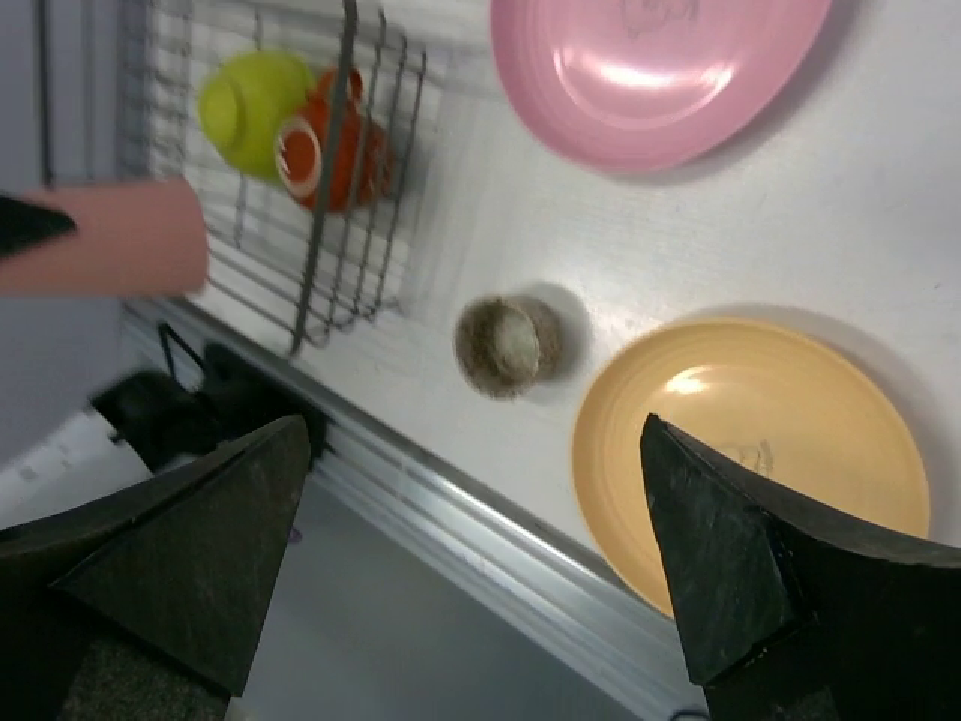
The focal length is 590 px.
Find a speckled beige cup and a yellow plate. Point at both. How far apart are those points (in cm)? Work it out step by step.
Speckled beige cup: at (505, 337), depth ≈ 44.1 cm
Yellow plate: at (772, 398), depth ≈ 34.3 cm
Gap in the image plane ≈ 15.9 cm
Depth gap = 44.1 − 34.3 = 9.8 cm
Straight-line distance = √(gap in the image plane² + depth gap²) = √(15.9² + 9.8²) = 18.7 cm
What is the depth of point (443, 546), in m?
0.522
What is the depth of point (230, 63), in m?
0.445
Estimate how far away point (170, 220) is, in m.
0.406
